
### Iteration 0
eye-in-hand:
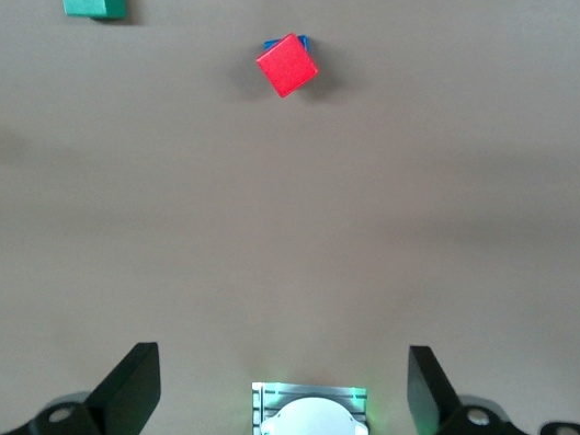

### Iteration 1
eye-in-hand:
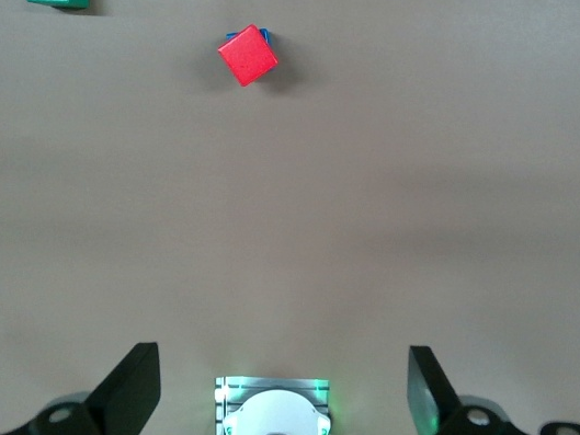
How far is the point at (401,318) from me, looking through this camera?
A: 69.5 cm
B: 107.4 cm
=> A
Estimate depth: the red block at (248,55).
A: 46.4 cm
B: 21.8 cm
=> A
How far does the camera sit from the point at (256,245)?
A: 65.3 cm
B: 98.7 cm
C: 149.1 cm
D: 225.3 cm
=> A
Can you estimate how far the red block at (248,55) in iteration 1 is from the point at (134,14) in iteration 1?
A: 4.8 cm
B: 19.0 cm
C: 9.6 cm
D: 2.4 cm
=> B
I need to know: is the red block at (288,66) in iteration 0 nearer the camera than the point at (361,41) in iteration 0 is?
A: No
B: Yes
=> B
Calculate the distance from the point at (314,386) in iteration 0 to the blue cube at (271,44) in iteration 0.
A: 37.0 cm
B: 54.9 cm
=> B
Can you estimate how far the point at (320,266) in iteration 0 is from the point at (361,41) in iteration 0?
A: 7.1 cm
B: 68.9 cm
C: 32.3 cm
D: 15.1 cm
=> C
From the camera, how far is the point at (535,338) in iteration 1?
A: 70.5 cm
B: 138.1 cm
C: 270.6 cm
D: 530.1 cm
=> A
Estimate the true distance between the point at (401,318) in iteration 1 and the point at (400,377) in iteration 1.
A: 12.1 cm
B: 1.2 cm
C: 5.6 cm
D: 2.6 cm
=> A
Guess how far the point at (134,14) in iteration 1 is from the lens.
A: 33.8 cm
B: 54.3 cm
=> B
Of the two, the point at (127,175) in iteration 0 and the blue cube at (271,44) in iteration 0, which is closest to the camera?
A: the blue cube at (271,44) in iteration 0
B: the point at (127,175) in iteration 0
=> A
